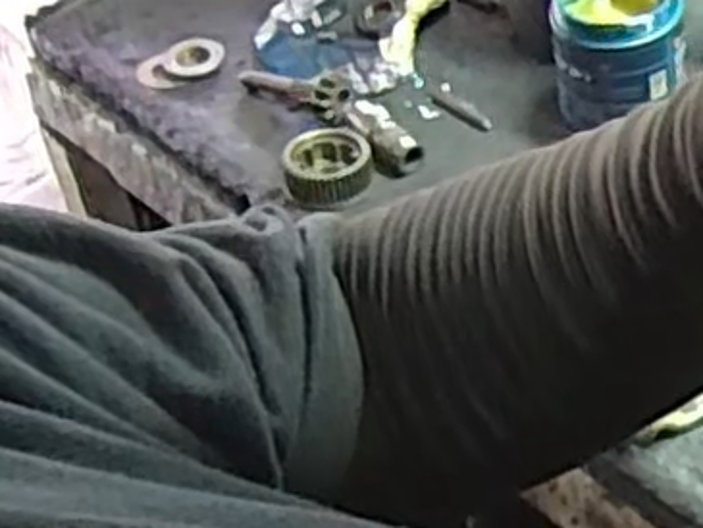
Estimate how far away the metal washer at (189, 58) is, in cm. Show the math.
Edge pixels: (160, 64), (225, 51)
Actual size ≈ 5.7 cm
Size in the image = √((225 − 160)² + (64 − 51)²) = 66 px
Focal length ≈ 1270 px
Depth = focal length × actual size / size in the image = 1270 × 5.7 / 66 = 109.7 cm
